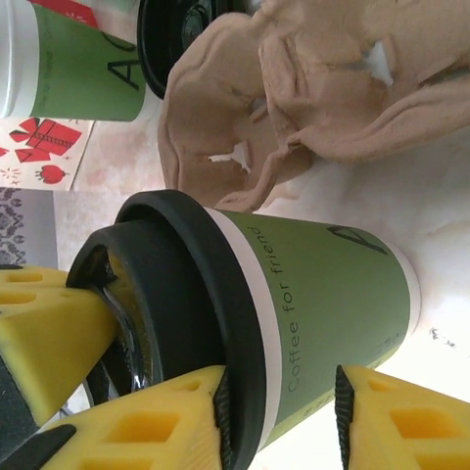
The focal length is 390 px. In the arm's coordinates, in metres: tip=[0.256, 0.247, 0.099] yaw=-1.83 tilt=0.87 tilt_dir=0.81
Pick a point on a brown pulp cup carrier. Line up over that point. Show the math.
Brown pulp cup carrier: pixel (272, 83)
Where the gripper would land: (287, 384)
Error right in the image ≈ -0.061 m
Error up in the image ≈ 0.097 m
Image right, in the arm's axes = (cos(yaw), sin(yaw)) = (cos(-1.83), sin(-1.83)) = (-0.256, -0.967)
Image up, in the arm's axes = (-sin(yaw), cos(yaw)) = (0.967, -0.256)
Move = error right × image right + error up × image up = -0.061 × (-0.256, -0.967) + 0.097 × (0.967, -0.256) = (0.109, 0.034) m
Target = tip + move = (0.256, 0.247) + (0.109, 0.034) = (0.365, 0.281) m
Distance to move = √(0.109² + 0.034²) = 0.114 m
Lined up already (within 0.02 m)? 0.114 ≥ 0.02, so no
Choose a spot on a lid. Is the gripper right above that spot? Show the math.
Lid: pixel (168, 23)
Where the gripper would land: (287, 384)
Error right in the image ≈ -0.194 m
Error up in the image ≈ 0.175 m
Image right, in the arm's axes = (cos(yaw), sin(yaw)) = (cos(-1.83), sin(-1.83)) = (-0.256, -0.967)
Image up, in the arm's axes = (-sin(yaw), cos(yaw)) = (0.967, -0.256)
Move = error right × image right + error up × image up = -0.194 × (-0.256, -0.967) + 0.175 × (0.967, -0.256) = (0.219, 0.143) m
Target = tip + move = (0.256, 0.247) + (0.219, 0.143) = (0.475, 0.390) m
Distance to move = √(0.219² + 0.143²) = 0.262 m
Lined up (within 0.02 m)? 0.262 ≥ 0.02, so no
